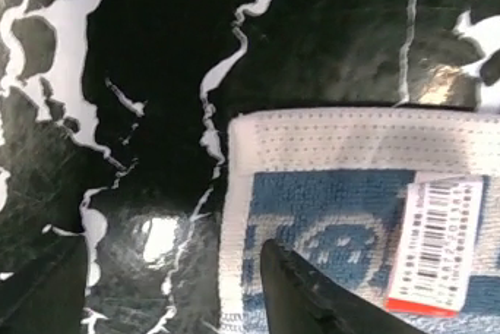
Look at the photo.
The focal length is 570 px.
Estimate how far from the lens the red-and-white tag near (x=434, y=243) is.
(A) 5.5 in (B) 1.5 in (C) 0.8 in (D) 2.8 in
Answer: A
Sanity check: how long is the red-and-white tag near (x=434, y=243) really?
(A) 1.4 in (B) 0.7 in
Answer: A
